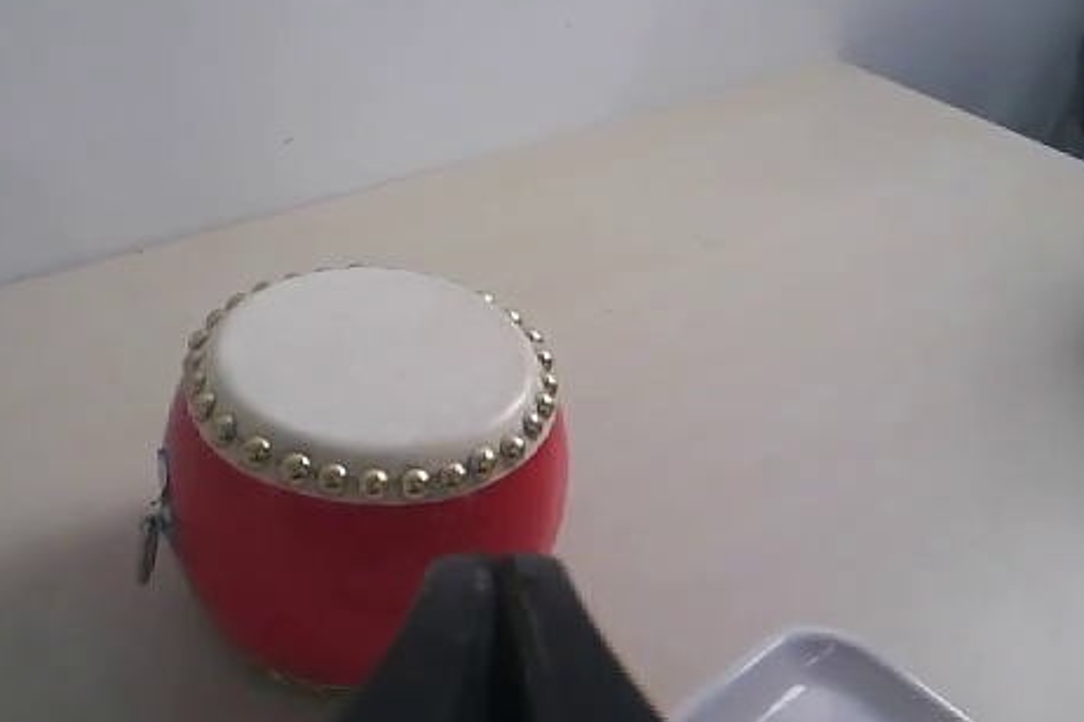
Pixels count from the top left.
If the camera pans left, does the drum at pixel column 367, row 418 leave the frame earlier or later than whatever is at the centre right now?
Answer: Later.
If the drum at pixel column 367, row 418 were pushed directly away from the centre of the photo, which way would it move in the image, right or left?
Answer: Left.
